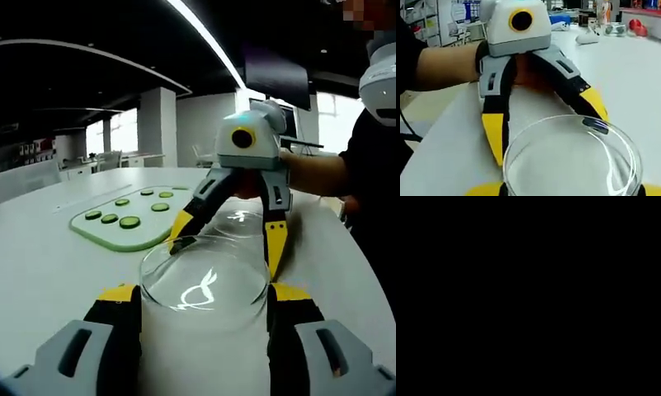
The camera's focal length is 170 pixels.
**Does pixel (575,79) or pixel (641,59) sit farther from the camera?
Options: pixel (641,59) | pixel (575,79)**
pixel (641,59)

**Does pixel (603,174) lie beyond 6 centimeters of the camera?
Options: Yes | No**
Yes

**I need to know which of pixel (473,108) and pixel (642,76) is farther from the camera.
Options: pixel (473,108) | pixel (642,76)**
pixel (642,76)

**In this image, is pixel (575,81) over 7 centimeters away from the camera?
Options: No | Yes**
Yes

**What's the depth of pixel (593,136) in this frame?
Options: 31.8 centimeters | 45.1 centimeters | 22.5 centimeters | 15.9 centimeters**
15.9 centimeters

